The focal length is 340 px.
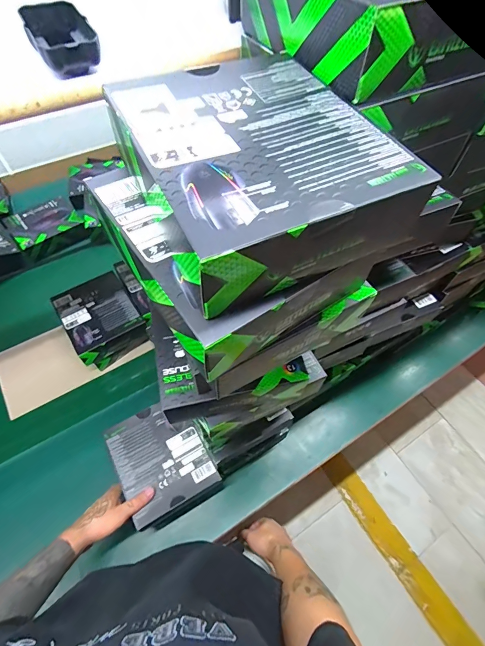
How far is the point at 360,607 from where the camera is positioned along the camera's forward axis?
40.46 inches

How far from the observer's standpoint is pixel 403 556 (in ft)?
3.969

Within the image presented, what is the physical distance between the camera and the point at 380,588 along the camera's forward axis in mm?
1116

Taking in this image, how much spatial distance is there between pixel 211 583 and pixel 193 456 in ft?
0.656

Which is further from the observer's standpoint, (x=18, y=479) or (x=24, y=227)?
(x=24, y=227)

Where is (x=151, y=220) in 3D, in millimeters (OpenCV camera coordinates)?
(-68, -77, 254)

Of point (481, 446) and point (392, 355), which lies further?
point (481, 446)

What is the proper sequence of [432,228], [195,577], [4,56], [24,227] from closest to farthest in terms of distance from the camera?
[432,228] → [195,577] → [4,56] → [24,227]

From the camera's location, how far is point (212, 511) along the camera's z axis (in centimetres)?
66.6

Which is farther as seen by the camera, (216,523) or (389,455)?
(389,455)

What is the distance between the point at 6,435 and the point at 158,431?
0.360 metres

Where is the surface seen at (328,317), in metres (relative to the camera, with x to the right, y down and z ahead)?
(0.071, -0.005, 0.280)

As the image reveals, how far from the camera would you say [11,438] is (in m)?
0.731

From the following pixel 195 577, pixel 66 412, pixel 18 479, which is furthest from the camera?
pixel 66 412

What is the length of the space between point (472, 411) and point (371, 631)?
0.942 metres

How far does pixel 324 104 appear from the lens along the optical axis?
0.798ft

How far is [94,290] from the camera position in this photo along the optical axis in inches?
31.64

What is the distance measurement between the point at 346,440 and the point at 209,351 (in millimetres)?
628

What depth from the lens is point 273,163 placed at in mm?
211

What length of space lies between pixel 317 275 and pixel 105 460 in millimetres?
670

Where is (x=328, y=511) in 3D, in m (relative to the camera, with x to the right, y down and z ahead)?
(0.325, 0.711, 1.290)

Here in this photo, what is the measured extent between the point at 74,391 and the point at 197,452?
358mm

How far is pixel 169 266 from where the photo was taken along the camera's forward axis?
0.232 meters
